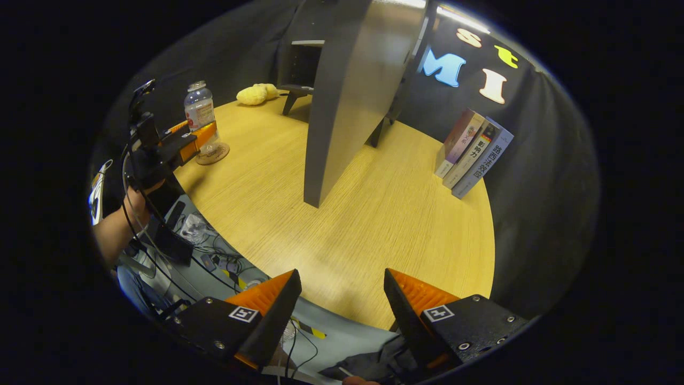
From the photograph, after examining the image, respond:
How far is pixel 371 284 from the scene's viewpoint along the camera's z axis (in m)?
0.20

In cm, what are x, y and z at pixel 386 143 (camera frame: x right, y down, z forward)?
(13.1, -18.0, 48.0)

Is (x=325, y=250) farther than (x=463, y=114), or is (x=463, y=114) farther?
(x=463, y=114)

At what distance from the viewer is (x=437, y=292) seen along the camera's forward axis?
0.283 ft

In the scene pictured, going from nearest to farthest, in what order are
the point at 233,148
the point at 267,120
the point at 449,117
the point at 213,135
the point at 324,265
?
the point at 324,265 → the point at 213,135 → the point at 233,148 → the point at 267,120 → the point at 449,117

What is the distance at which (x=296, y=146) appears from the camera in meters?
0.38

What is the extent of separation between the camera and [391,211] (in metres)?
0.30

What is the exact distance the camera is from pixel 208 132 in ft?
0.73

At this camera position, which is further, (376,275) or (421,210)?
(421,210)

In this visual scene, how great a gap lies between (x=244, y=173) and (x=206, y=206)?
4.14 inches

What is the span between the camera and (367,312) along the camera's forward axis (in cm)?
17.5

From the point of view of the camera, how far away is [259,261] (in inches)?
7.78

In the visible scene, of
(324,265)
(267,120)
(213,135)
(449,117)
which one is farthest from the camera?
(449,117)

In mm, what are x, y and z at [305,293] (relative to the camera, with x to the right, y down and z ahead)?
(-47, 140, 182)

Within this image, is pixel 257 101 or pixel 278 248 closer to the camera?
pixel 278 248

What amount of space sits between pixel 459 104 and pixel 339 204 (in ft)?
2.90

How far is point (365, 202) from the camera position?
30.4 cm

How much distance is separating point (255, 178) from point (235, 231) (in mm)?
124

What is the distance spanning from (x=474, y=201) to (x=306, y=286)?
47.9cm

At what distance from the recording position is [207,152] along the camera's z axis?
0.28 m

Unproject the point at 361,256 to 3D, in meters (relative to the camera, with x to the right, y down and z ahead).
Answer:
(0.027, 0.099, 0.233)

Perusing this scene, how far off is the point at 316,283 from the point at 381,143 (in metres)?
0.44

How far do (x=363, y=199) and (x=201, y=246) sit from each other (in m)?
1.19
